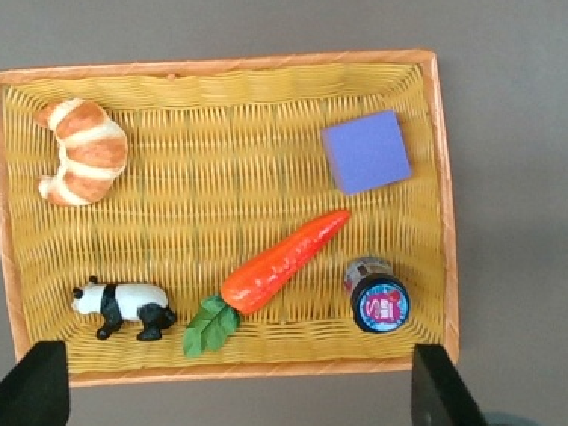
Compare the basket near (227, 172) and the purple block near (364, 147). Which is longer in real life?
The basket.
Seen from the wrist camera, is moving the croissant toward the purple block near (364, 147) a move to the right or to the left?
Right.
in this photo, which way does the croissant have to slide to end up at the basket near (227, 172): right or left?
Right.
